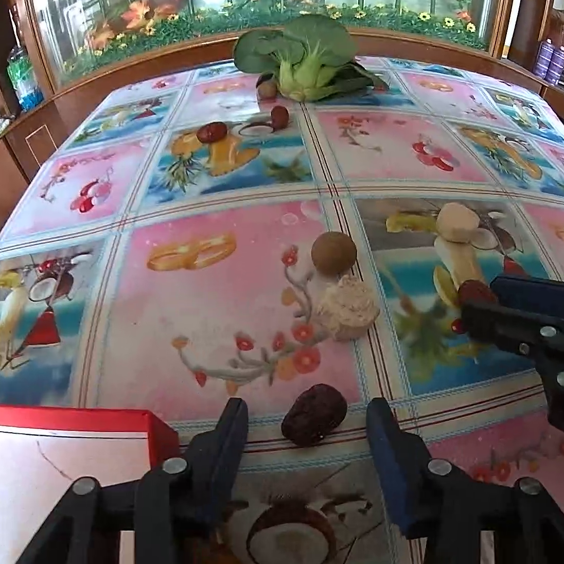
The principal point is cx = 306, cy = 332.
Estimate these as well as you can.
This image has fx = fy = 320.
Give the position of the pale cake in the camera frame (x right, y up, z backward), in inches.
(0.7, 0.2, -5.1)
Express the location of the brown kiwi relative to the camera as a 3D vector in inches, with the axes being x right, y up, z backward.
(0.5, 1.4, -5.8)
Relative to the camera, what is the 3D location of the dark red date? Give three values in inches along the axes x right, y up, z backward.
(0.1, -1.3, -4.5)
